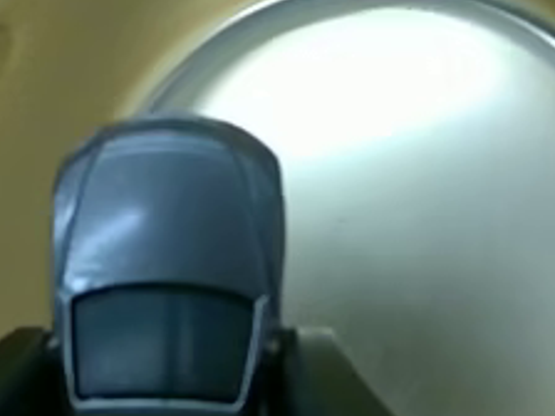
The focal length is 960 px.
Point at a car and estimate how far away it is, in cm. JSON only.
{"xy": [167, 320], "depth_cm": 10.2}
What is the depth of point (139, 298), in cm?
10.2
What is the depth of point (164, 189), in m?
0.105
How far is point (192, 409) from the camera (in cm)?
10.2
